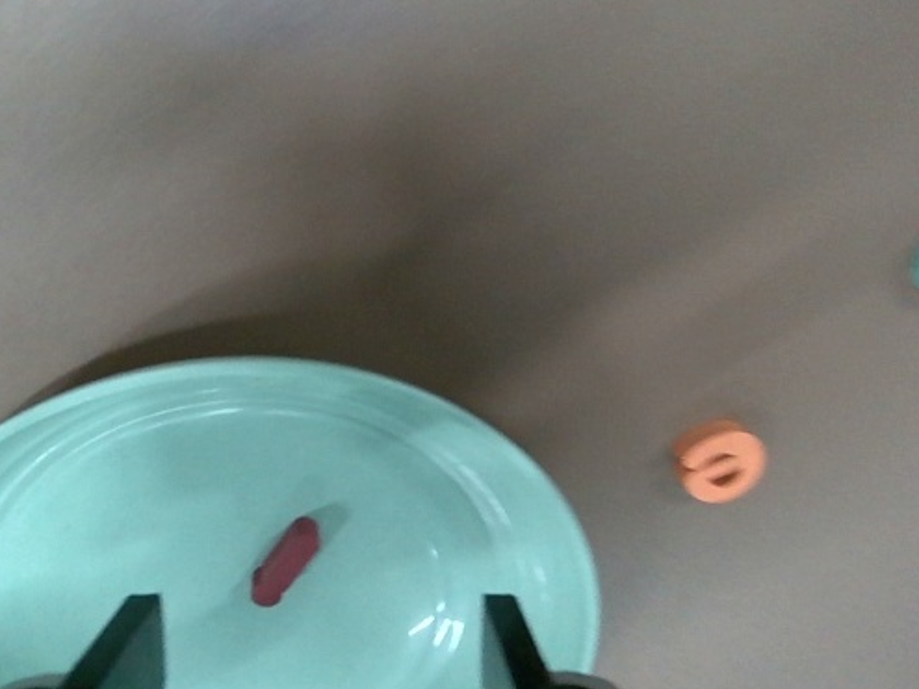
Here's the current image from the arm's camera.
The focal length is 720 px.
(1) I need the approach-axis distance from the fingertips to the green plate at [12, 539].
Solution: Looks like 2.5 cm.
(2) sideways + vertical offset from gripper axis to the green plate at [12, 539]
Solution: Move 8.3 cm left and 1.1 cm up to align with the green plate at [12, 539].
